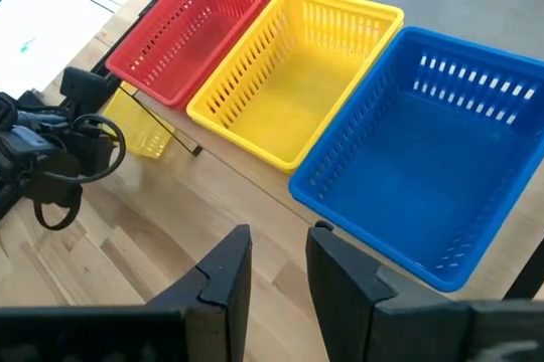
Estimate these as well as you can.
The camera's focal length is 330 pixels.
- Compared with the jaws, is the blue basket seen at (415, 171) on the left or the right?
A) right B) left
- A)
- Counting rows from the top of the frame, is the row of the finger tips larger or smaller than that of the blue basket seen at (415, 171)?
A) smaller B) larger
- B)
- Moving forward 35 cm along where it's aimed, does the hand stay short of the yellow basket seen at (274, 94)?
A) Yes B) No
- B)
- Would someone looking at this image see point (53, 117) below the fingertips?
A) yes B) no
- B)
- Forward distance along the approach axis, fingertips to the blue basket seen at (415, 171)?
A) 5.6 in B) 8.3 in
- A)
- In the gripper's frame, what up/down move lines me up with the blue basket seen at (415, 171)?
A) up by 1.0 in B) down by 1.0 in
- B)
